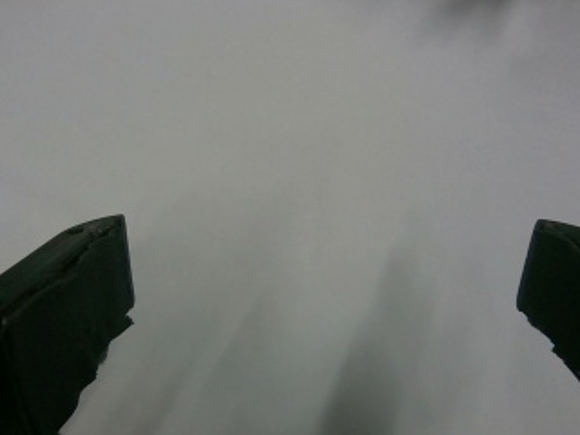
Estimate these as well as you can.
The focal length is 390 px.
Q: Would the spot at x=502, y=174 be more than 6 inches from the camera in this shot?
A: Yes
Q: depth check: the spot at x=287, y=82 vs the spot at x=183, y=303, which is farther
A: The spot at x=287, y=82
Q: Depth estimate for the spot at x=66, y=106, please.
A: 7.2 inches
